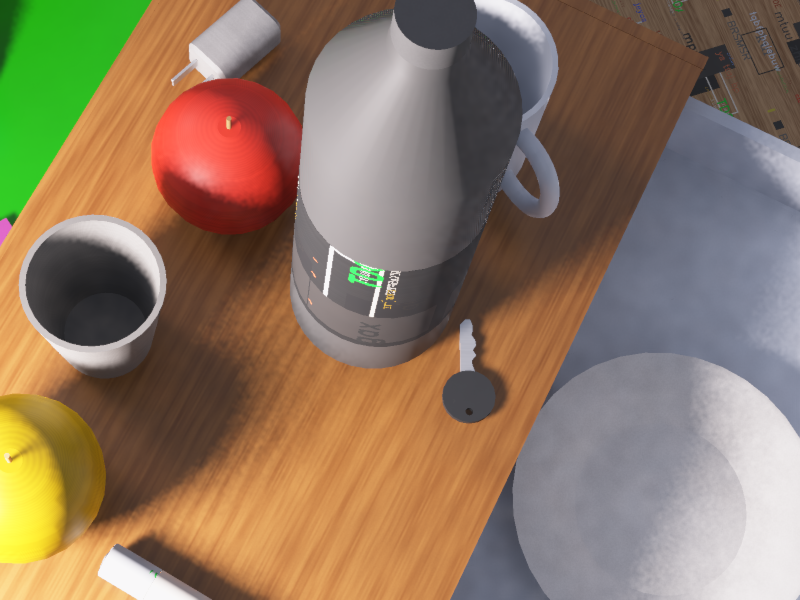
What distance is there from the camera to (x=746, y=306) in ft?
3.262

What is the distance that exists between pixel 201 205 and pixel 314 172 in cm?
16.7

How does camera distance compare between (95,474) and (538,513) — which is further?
(538,513)

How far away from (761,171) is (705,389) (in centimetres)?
13.8

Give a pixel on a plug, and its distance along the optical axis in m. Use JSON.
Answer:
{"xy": [233, 43], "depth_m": 0.905}

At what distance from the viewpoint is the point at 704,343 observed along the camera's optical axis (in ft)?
3.230

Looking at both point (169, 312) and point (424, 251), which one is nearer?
point (424, 251)

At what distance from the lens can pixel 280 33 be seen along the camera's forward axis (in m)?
0.918

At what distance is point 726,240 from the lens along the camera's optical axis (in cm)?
100.7

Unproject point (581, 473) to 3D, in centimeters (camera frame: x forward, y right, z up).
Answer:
(94.9, 10.3, -9.8)

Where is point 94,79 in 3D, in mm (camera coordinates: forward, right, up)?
(1368, -250, 180)

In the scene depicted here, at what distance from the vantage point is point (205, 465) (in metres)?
0.856

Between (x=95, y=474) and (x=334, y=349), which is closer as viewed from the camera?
(x=95, y=474)

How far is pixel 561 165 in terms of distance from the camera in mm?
927

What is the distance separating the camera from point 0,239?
130.2 cm

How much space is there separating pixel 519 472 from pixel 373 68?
36.0 cm

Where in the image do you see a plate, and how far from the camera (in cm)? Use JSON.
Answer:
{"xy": [660, 486], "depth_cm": 95.1}

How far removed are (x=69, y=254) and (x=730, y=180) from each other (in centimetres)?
41.5

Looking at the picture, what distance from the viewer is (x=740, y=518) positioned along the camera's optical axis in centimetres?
94.9
